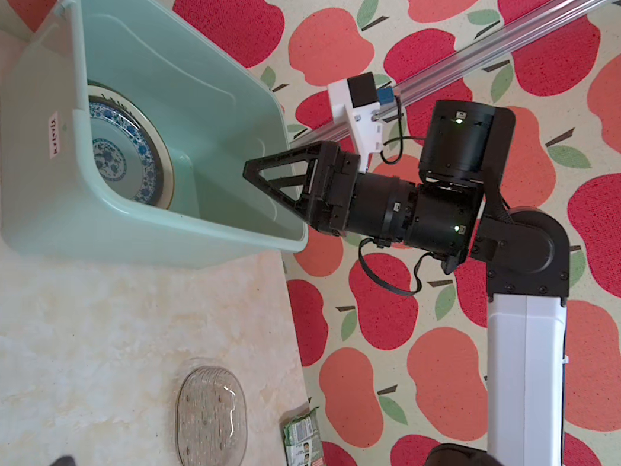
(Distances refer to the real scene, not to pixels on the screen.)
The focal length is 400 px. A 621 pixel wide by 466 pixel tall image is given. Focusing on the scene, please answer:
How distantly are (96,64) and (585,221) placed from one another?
0.765 m

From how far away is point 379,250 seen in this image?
85.2 cm

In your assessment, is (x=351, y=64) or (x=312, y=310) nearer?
(x=351, y=64)

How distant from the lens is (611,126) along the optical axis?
2.283 feet

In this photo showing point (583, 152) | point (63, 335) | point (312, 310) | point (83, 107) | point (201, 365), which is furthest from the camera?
point (312, 310)

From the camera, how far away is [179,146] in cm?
67.1

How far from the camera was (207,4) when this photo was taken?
1.839ft

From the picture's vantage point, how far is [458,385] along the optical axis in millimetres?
749

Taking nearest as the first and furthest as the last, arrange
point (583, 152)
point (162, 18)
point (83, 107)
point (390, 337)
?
point (83, 107) → point (162, 18) → point (583, 152) → point (390, 337)

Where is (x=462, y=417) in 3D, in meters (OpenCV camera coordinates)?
(0.271, 0.315, 0.739)

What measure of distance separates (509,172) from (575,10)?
10.59 inches

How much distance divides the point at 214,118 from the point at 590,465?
0.779 m

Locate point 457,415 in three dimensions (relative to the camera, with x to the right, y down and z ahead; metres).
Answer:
(0.264, 0.313, 0.742)

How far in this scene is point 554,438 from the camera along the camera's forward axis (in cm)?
34.5

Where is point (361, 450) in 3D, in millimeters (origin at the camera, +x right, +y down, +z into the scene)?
(101, 419, 817)

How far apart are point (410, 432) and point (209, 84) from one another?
2.254 feet

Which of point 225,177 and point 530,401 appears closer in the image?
point 530,401

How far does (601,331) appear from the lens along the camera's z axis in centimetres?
66.3

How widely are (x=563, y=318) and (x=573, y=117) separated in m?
0.518

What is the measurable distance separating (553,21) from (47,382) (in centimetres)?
92.3

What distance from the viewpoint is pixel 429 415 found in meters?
0.765

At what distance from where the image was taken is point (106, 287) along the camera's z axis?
1.595ft

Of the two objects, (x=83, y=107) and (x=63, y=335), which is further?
(x=63, y=335)
